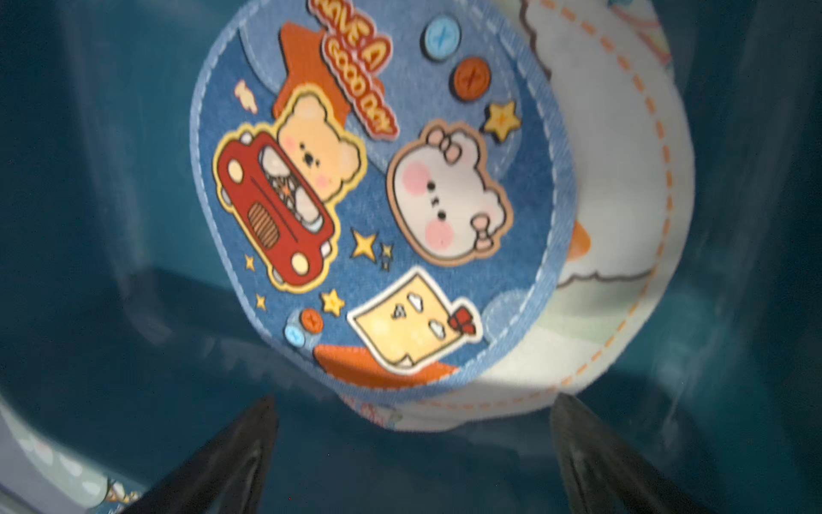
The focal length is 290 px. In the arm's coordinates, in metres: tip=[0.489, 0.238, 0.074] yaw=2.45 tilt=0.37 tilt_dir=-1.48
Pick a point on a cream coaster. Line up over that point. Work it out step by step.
Cream coaster: pixel (622, 186)
Spot straight below the gripper: (434, 352)
Gap right in the image ≈ 0.067 m
Gap up in the image ≈ 0.070 m
Image right, in the arm's axes = (cos(yaw), sin(yaw)) = (cos(2.45), sin(2.45)) = (-0.770, 0.638)
Image up, in the arm's axes = (-sin(yaw), cos(yaw)) = (-0.638, -0.770)
Move = gap right * image right + gap up * image up = 0.067 * (-0.770, 0.638) + 0.070 * (-0.638, -0.770) = (-0.096, -0.011) m
Target = tip + move = (0.489, 0.238) + (-0.096, -0.011) = (0.393, 0.227) m
Length of the move = sqrt((-0.096)^2 + (-0.011)^2) = 0.097 m
Already lined up (within 0.02 m)? 0.097 >= 0.02, so no
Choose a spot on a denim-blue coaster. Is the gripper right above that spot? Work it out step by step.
Denim-blue coaster: pixel (378, 190)
Spot straight below the gripper: (434, 352)
Gap right in the image ≈ -0.025 m
Gap up in the image ≈ 0.068 m
Image right, in the arm's axes = (cos(yaw), sin(yaw)) = (cos(2.45), sin(2.45)) = (-0.770, 0.638)
Image up, in the arm's axes = (-sin(yaw), cos(yaw)) = (-0.638, -0.770)
Move = gap right * image right + gap up * image up = -0.025 * (-0.770, 0.638) + 0.068 * (-0.638, -0.770) = (-0.024, -0.068) m
Target = tip + move = (0.489, 0.238) + (-0.024, -0.068) = (0.465, 0.170) m
Length of the move = sqrt((-0.024)^2 + (-0.068)^2) = 0.072 m
Lined up (within 0.02 m)? 0.072 >= 0.02, so no
